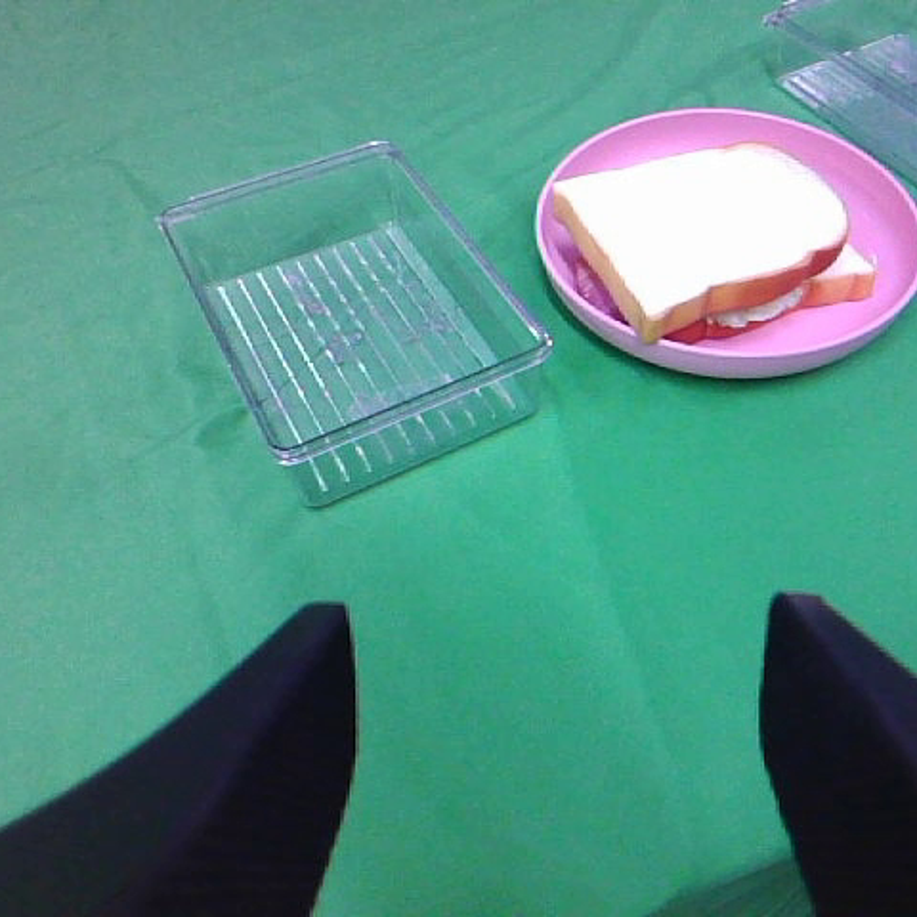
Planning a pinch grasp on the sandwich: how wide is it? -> 13.8 cm.
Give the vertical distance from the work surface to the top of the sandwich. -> 4.9 cm.
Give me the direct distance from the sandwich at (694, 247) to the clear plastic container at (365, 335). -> 17.8 cm.
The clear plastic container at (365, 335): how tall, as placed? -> 4.7 cm.
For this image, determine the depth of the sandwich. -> 47.7 cm.
